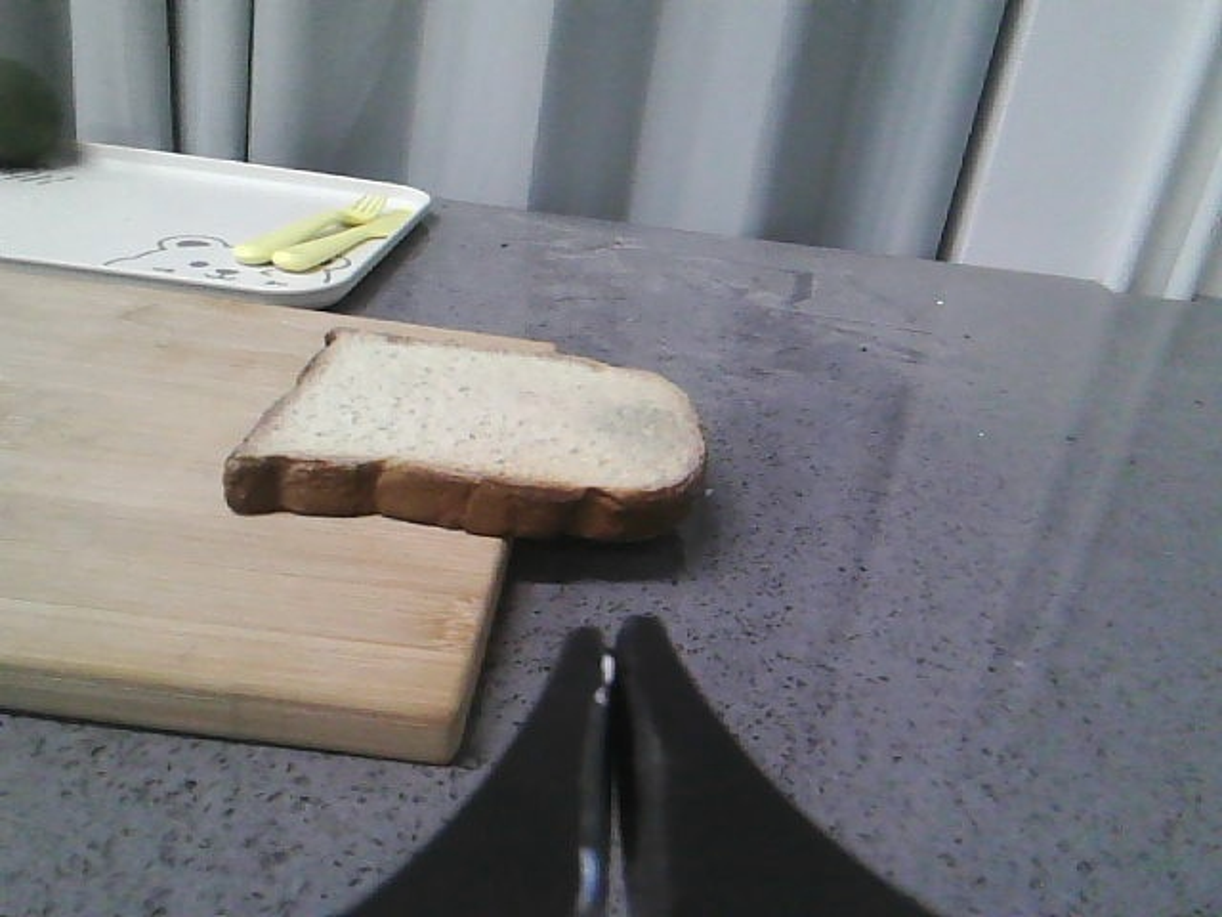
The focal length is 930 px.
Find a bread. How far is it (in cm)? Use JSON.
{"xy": [478, 430], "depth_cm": 29.4}
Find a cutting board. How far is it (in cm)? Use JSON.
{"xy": [172, 516], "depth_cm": 26.0}
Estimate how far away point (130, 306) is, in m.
0.397
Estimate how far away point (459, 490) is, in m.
0.266
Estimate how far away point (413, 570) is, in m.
0.250
